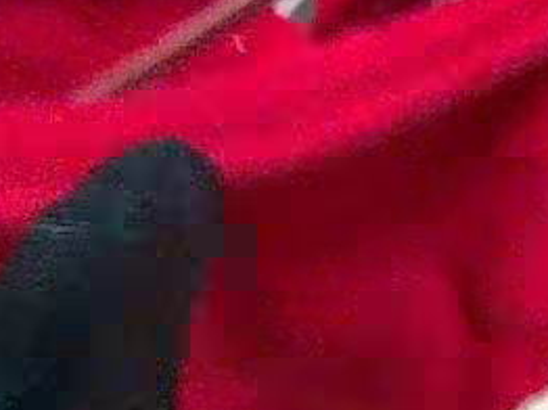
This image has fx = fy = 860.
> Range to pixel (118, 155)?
96 millimeters
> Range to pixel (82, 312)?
72 millimeters
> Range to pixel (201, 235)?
97 millimeters
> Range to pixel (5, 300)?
71 millimeters
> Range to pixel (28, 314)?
69 millimeters
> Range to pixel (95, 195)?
85 millimeters
